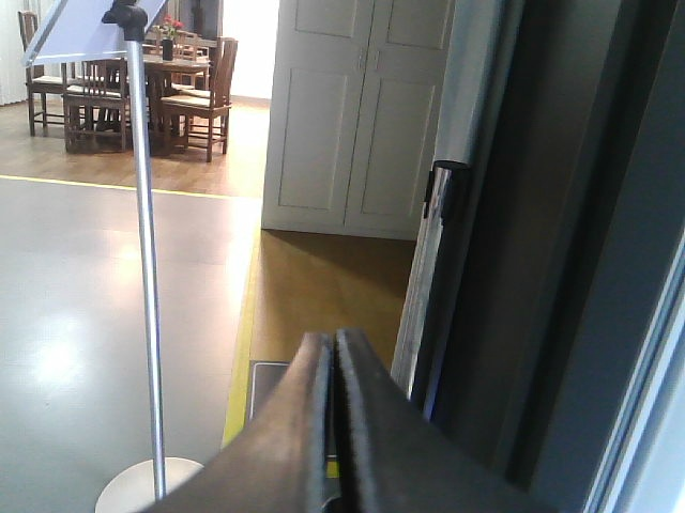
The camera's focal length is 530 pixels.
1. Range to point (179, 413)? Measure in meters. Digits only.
1.52
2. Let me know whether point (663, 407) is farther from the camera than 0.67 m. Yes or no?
no
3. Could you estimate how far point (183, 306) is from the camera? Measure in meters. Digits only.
2.09
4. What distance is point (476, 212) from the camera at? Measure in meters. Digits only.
0.97
